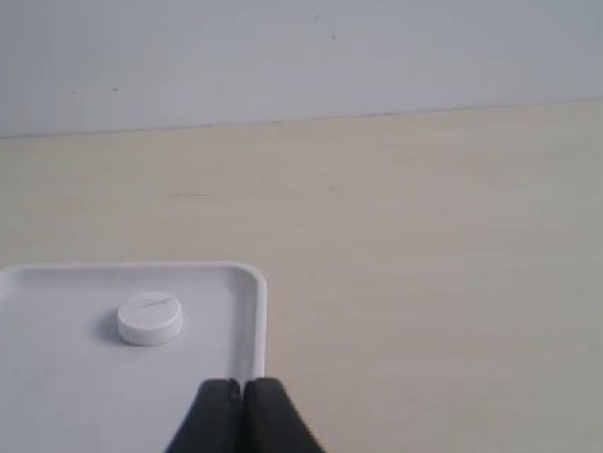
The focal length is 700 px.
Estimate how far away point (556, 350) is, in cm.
39.7
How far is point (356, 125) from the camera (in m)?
0.684
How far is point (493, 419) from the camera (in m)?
0.356
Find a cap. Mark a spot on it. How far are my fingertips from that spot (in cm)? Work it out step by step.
Where the fingertips would meet: at (243, 433), depth ≈ 12.0 cm
Cap: at (149, 317), depth ≈ 42.1 cm
Forward = object depth − fingertip depth = 42.1 − 12.0 = 30.1 cm
Right of the fingertips ≈ -5.3 cm
Down from the fingertips ≈ 1.5 cm
Distance = √(forward² + right² + down²) = √(30.1² + (-5.3)² + 1.5²) = 30.6 cm
